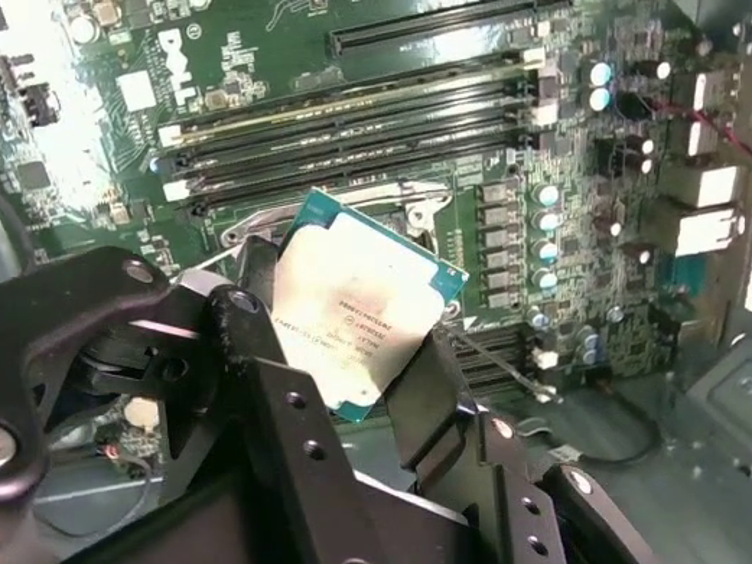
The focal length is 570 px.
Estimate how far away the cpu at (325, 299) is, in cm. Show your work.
Physical size: about 4.1 cm
Endpoints: (276, 271), (415, 351)
Size in pixels = sqrt((415 - 276)^2 + (351 - 271)^2) = 160 px
Depth = focal length * physical size / size in pixels = 570 * 4.1 / 160 = 14.6 cm
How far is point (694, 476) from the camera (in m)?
0.243
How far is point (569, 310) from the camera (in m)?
0.284
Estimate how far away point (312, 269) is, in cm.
13.7
